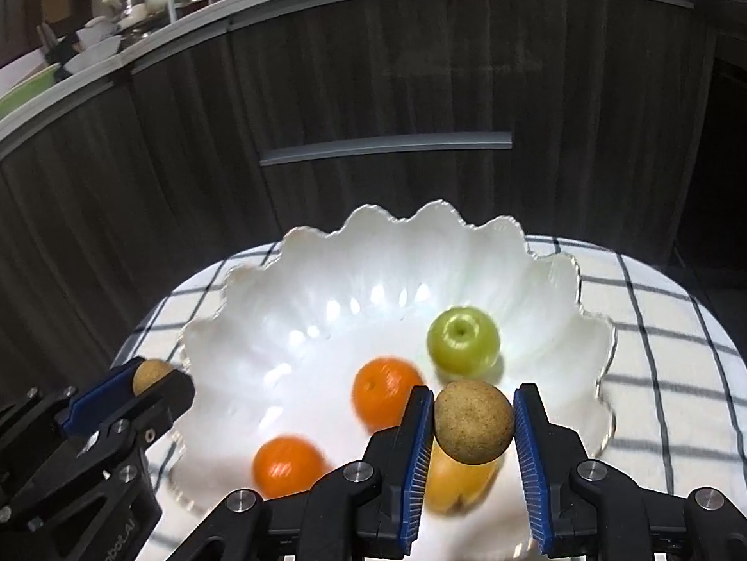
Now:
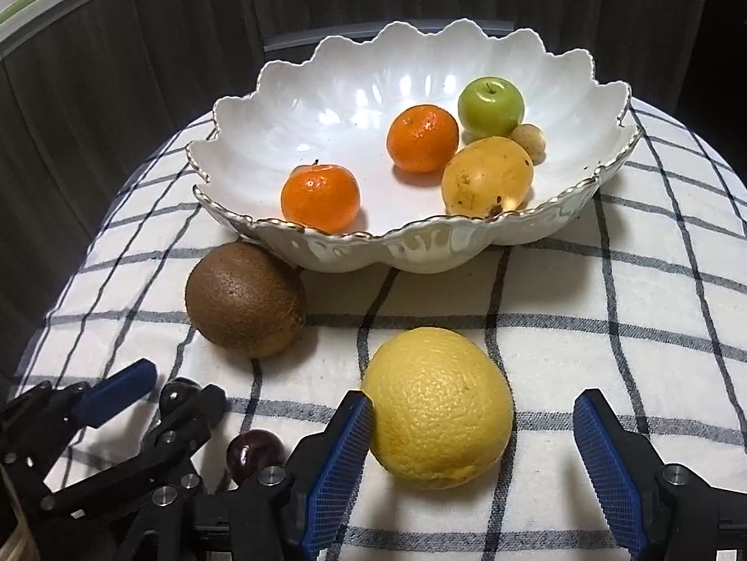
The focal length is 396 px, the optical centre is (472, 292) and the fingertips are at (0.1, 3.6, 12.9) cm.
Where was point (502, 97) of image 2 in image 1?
[472, 339]
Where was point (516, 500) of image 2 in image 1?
out of view
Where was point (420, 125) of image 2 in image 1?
[382, 390]
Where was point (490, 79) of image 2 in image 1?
[460, 310]
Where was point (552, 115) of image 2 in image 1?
[530, 341]
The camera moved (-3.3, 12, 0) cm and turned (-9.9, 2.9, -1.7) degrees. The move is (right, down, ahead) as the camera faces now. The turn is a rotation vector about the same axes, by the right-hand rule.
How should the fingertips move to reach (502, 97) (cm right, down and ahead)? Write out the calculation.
Match in image 1: (472, 339)
Lens distortion: too large to triangulate
Depth: about 24.6 cm
Right of the camera: about 2.1 cm
Down from the camera: about -13.3 cm
Offset = (right, down, depth) - fingertips = (2.1, -13.3, 24.6) - (0.1, 3.6, 12.9) = (2.0, -16.9, 11.7) cm
If I closed now, would that point be between the fingertips? no
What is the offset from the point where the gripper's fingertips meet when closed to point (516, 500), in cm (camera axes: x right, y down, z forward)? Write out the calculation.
Match in image 1: out of view, so can't triangulate
Depth: about 14.3 cm
Right of the camera: about 1.8 cm
Down from the camera: about 8.3 cm
Offset = (right, down, depth) - fingertips = (1.8, 8.3, 14.3) - (0.1, 3.6, 12.9) = (1.7, 4.7, 1.4) cm
If I closed now, would that point be between the fingertips? no
